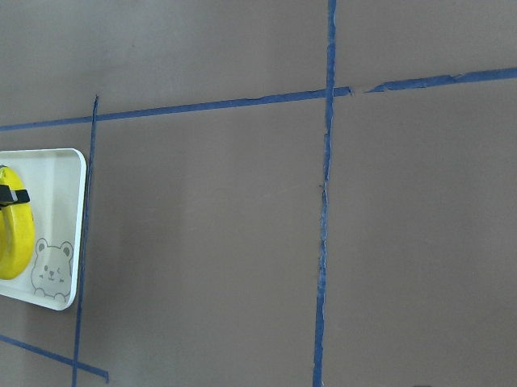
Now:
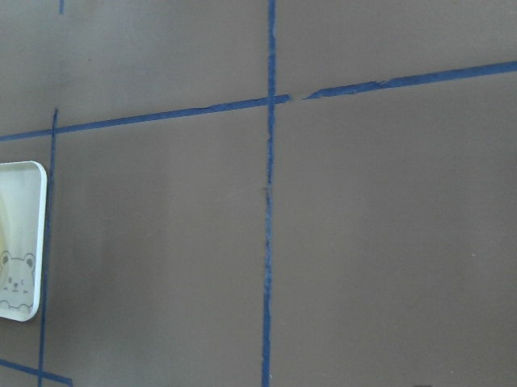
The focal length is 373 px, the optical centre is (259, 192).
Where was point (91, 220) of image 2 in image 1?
[132, 211]
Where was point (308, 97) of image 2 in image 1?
[372, 90]
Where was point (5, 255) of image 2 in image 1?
[41, 243]
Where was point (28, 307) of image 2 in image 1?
[64, 296]
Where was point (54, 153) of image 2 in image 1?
[94, 141]
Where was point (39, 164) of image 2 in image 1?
[78, 152]
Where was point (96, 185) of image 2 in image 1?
[137, 176]
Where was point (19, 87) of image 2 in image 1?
[59, 73]
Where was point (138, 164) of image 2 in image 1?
[183, 155]
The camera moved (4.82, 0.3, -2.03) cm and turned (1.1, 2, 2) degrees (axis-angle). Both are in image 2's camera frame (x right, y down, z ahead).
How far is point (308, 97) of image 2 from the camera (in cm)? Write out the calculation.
Same point in image 1: (372, 90)
Lens distortion: small
Corrected for the turn = (372, 90) rotated by (-1.1, -2, -2) degrees = (354, 95)
Shift in x = 354 - 308 = 46 px
Pixels from centre = 354 - 259 = 95 px
Depth = (focal length * move right - pixels from centre * move ahead) / shift = (373 * 4.82 - 95 * (-2.03)) / 46 = (1797.86 - (-192.85)) / 46 = 1990.71 / 46 = 43.3 cm
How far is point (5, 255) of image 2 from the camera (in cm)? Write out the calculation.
Same point in image 1: (41, 243)
Lens distortion: small
Corrected for the turn = (41, 243) rotated by (-1.1, -2, -2) degrees = (25, 259)
Shift in x = 25 - 5 = 20 px
Pixels from centre = 25 - 259 = -234 px
Depth = (focal length * move right - pixels from centre * move ahead) / shift = (373 * 4.82 - (-234) * (-2.03)) / 20 = (1797.86 - 475.02) / 20 = 1322.84 / 20 = 66.1 cm
